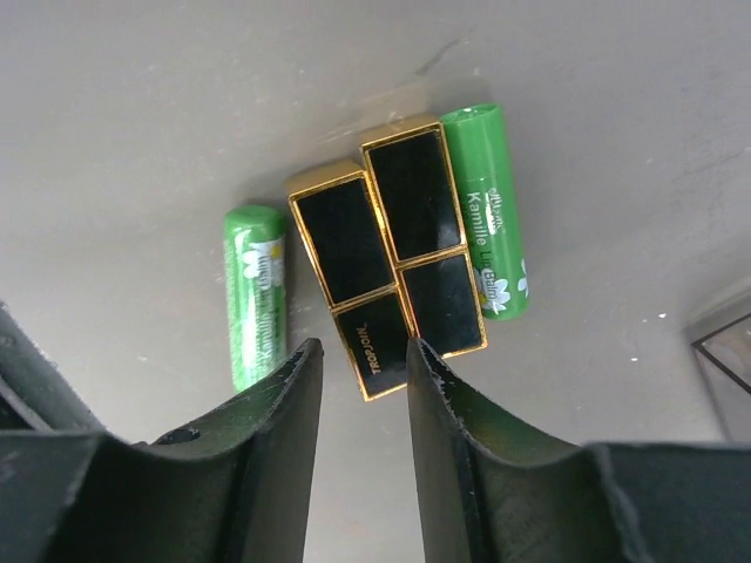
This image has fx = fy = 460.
green tube pixel: (x=256, y=293)
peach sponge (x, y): can't see any peach sponge
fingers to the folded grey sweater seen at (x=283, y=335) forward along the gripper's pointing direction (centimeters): not in the image
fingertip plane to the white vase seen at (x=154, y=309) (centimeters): not in the image
